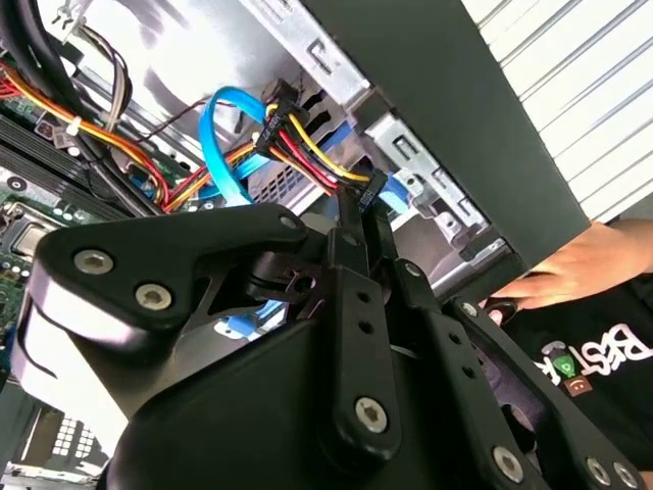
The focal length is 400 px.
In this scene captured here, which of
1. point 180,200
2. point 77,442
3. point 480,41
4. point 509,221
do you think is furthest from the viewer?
point 77,442

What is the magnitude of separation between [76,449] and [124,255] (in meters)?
0.390

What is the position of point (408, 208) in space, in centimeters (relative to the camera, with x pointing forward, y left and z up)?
(19.1, -3.9, 1.6)

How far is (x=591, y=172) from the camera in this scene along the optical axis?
399mm

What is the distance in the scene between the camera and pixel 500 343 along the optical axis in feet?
0.358

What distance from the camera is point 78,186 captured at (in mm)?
296

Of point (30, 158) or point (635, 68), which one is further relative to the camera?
point (635, 68)

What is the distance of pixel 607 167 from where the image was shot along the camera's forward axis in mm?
399

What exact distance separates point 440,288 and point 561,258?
10.96 inches

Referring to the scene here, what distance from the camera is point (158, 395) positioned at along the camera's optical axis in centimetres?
6.1

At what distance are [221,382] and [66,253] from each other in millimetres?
34

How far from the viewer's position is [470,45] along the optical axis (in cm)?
13.1

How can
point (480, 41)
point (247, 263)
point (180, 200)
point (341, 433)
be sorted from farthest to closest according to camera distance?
point (180, 200), point (480, 41), point (247, 263), point (341, 433)

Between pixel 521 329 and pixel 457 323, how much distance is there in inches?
22.67

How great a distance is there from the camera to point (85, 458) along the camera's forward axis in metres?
0.361

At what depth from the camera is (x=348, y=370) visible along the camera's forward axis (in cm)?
7.0

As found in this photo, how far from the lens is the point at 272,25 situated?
12.1 cm

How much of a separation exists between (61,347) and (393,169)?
0.139 metres

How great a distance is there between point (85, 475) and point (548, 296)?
485 millimetres

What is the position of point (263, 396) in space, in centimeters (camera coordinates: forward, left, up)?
(6.7, 1.0, -2.5)

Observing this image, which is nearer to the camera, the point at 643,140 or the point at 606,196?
the point at 643,140

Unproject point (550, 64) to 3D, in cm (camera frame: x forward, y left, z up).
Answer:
(32.3, -18.2, 14.4)

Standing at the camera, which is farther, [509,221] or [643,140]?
[643,140]
